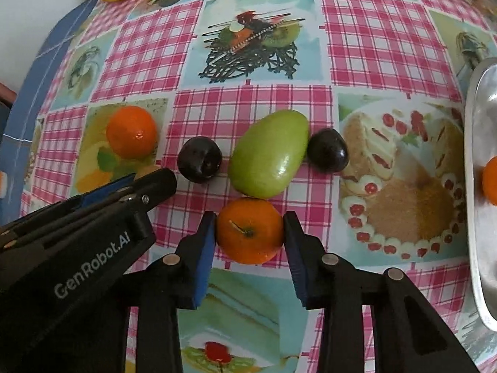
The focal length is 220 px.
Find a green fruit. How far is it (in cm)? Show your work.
Pixel: (267, 155)
Edges: (247, 195), (290, 109)
Size in pixels = sqrt((290 - 247)^2 + (195 - 109)^2) = 96 px
True size: about 5.3 cm
Distance from the camera = focal length * true size / size in pixels = 220 * 5.3 / 96 = 12.1 cm
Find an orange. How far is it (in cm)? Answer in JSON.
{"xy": [249, 225], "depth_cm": 10.7}
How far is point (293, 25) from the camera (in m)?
0.17
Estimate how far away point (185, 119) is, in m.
0.17
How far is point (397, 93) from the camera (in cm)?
13.4
